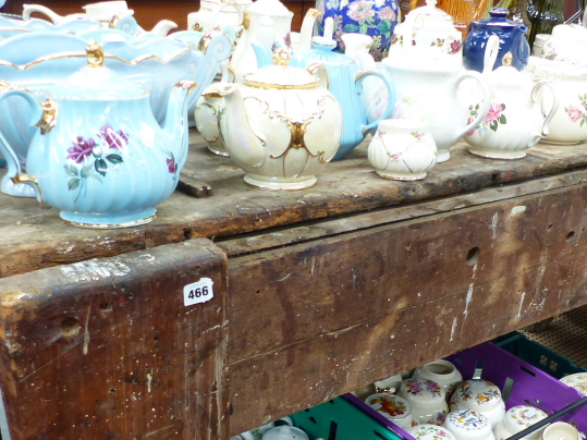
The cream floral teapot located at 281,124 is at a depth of 1.28 metres.
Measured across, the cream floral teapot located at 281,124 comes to 0.18 metres.
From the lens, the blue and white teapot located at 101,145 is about 1.12 metres away.
